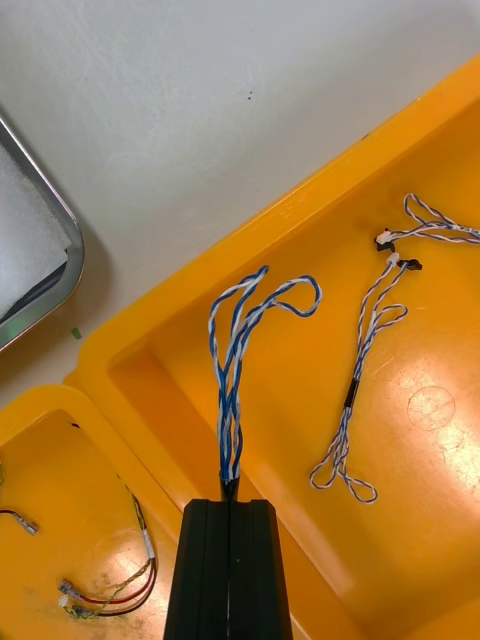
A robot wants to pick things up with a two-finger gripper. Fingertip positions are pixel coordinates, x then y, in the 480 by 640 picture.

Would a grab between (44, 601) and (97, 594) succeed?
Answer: Yes

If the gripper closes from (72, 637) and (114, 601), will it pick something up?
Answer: No

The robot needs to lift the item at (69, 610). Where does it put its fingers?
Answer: [[45, 570], [106, 629]]

